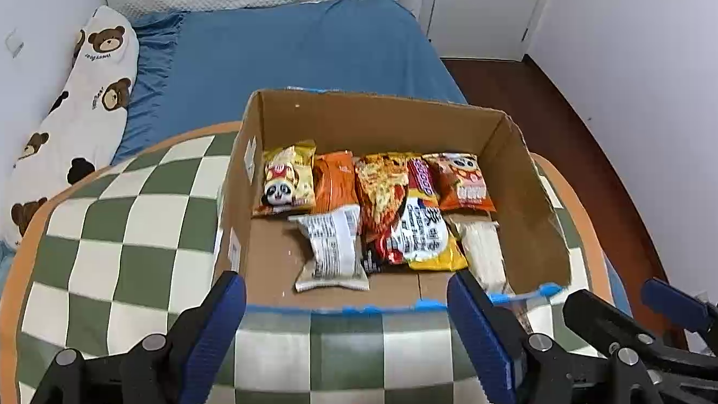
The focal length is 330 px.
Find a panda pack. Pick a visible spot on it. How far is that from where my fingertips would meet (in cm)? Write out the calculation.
Where the fingertips would meet: pixel (343, 270), depth ≈ 13.1 cm
Panda pack: pixel (289, 182), depth ≈ 37.8 cm
Forward = object depth - fingertip depth = 37.8 - 13.1 = 24.7 cm
Right of the fingertips ≈ -6.3 cm
Down from the fingertips ≈ -3.7 cm
Distance = √(forward² + right² + down²) = √(24.7² + (-6.3)² + (-3.7)²) = 25.8 cm
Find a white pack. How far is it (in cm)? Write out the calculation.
Pixel: (335, 248)
Edges: (330, 212), (332, 286)
Span in the image = √((332 - 330)² + (286 - 212)²) = 74 px
Physical span ≈ 8.2 cm
Distance from the camera = focal length · physical span / span in the image = 330 · 8.2 / 74 = 36.6 cm
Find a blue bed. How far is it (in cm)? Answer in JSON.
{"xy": [289, 50], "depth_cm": 121.2}
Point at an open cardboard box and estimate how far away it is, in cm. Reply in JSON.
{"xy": [533, 191], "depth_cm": 35.9}
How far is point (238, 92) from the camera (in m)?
1.07
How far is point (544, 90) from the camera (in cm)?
200.7
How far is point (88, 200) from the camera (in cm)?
38.6
